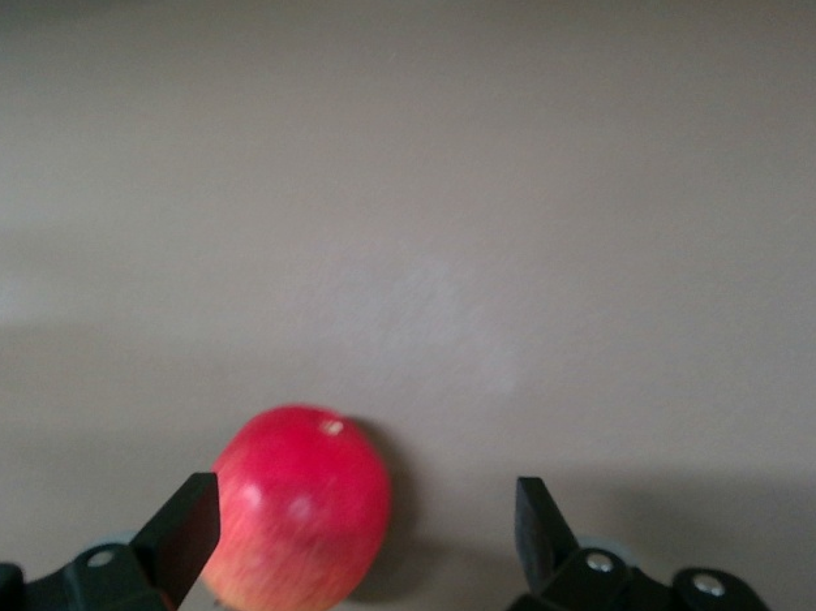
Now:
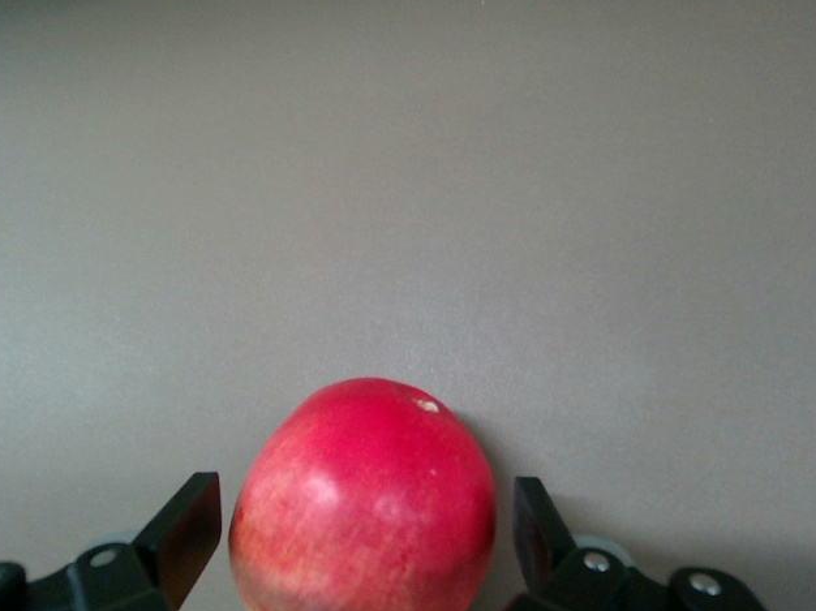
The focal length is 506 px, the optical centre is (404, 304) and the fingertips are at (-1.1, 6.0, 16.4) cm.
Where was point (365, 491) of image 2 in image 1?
[282, 498]
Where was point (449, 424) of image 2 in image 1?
[349, 439]
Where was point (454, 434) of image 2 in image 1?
[352, 447]
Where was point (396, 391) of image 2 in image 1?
[308, 418]
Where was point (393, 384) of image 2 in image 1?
[306, 412]
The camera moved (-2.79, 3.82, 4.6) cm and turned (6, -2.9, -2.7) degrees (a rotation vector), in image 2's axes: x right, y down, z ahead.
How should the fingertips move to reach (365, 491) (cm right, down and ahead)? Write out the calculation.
Match in image 1: (282, 498)
Lens distortion: small
With the camera's turn undone = (282, 498) rotated by (-6, 2.9, 2.7) degrees = (293, 553)
Shift in x = 293 - 365 = -72 px
Pixels from centre = 293 - 404 = -111 px
Depth = (focal length · move right - pixels from centre · move ahead) / shift = (506 · (-2.79) - (-111) · 4.6) / (-72) = (-1411.74 - (-510.6)) / (-72) = -901.14 / (-72) = 12.5 cm
Right of the camera = (x - centre x) · depth / focal length = (365 - 404) · 12.5 / 506 = -1.0 cm
Down from the camera = (y - centre y) · depth / focal length = (491 - 304) · 12.5 / 506 = 4.6 cm
From the fingertips = (right, down, depth) - fingertips = (-1.0, 4.6, 12.5) - (-1.1, 6.0, 16.4) = (0.1, -1.4, -3.9) cm
If I closed now, would that point be between the fingertips? maybe
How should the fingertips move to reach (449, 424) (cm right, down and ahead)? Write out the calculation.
Match in image 1: (349, 439)
Lens distortion: small
With the camera's turn undone = (349, 439) rotated by (-6, 2.9, 2.7) degrees = (366, 495)
Shift in x = 366 - 449 = -83 px
Pixels from centre = 366 - 404 = -38 px
Depth = (focal length · move right - pixels from centre · move ahead) / shift = (506 · (-2.79) - (-38) · 4.6) / (-83) = (-1411.74 - (-174.8)) / (-83) = -1236.94 / (-83) = 14.9 cm
Right of the camera = (x - centre x) · depth / focal length = (449 - 404) · 14.9 / 506 = 1.3 cm
Down from the camera = (y - centre y) · depth / focal length = (424 - 304) · 14.9 / 506 = 3.5 cm
From the fingertips = (right, down, depth) - fingertips = (1.3, 3.5, 14.9) - (-1.1, 6.0, 16.4) = (2.4, -2.5, -1.5) cm
If I closed now, would that point be between the fingertips? no
